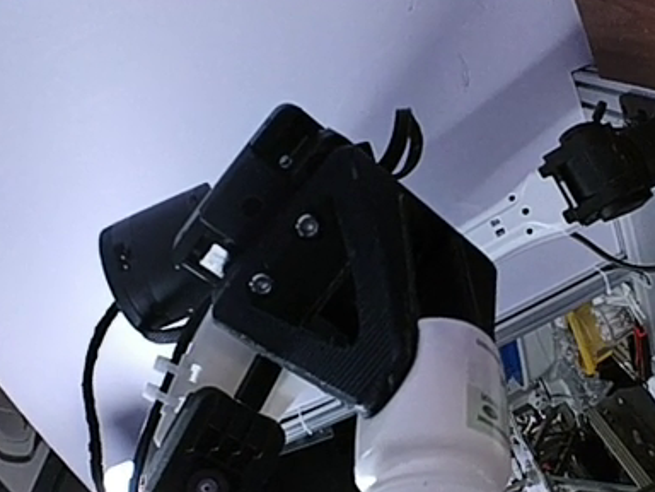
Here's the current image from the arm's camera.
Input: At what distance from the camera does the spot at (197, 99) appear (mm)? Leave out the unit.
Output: 654
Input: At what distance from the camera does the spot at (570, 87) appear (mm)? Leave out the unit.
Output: 671
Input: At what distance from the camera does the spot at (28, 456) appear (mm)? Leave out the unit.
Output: 2174
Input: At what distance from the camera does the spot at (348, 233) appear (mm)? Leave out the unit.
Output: 148
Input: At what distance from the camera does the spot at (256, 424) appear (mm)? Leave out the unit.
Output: 188
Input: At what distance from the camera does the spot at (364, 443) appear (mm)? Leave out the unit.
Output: 105
